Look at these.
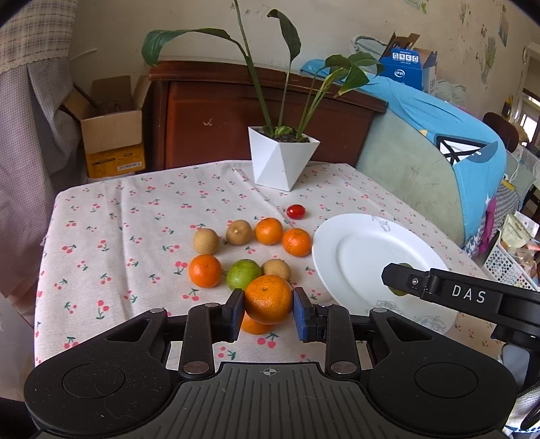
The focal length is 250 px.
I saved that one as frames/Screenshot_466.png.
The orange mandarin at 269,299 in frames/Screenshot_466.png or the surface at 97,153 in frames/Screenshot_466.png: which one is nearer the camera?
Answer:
the orange mandarin at 269,299 in frames/Screenshot_466.png
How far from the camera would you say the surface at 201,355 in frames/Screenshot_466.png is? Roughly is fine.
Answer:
66 millimeters
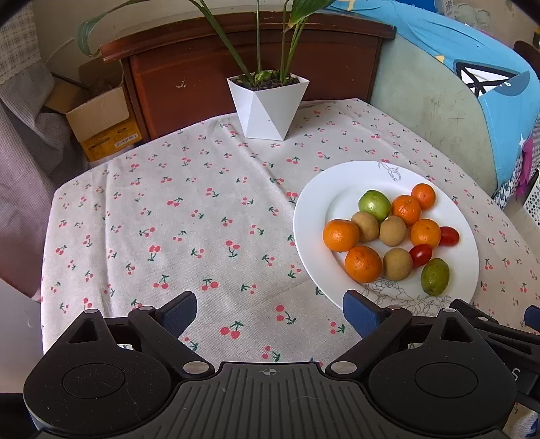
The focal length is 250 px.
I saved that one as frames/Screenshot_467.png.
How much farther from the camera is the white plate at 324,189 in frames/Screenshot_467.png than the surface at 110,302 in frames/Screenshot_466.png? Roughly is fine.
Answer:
83 millimeters
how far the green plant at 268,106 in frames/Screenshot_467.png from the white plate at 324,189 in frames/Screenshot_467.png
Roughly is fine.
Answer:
130 millimeters
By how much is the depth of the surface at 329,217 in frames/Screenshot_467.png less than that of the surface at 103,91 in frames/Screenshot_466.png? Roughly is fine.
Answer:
264 millimeters
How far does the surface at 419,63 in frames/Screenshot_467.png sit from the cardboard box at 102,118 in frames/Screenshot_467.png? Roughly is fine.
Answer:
598 millimeters
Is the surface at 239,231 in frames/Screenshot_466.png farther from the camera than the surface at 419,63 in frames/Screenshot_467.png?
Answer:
no
